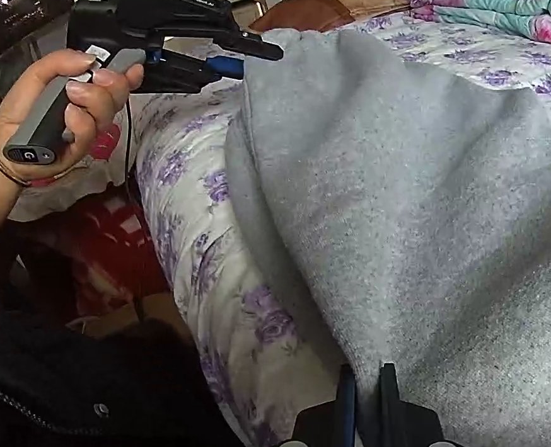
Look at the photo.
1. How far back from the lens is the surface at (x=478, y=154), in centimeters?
In this image, the depth of the surface at (x=478, y=154) is roughly 19.2 centimeters.
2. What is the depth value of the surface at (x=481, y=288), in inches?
The z-distance from the camera to the surface at (x=481, y=288) is 5.1 inches.
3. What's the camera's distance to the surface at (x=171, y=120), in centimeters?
The surface at (x=171, y=120) appears at a camera distance of 47.6 centimeters.
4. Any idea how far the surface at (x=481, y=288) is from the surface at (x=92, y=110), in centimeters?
Going straight from the surface at (x=481, y=288) to the surface at (x=92, y=110) covers 26.6 centimeters.
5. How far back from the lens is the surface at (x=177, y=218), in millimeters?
The depth of the surface at (x=177, y=218) is 308 millimeters.
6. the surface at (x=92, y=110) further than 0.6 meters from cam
no
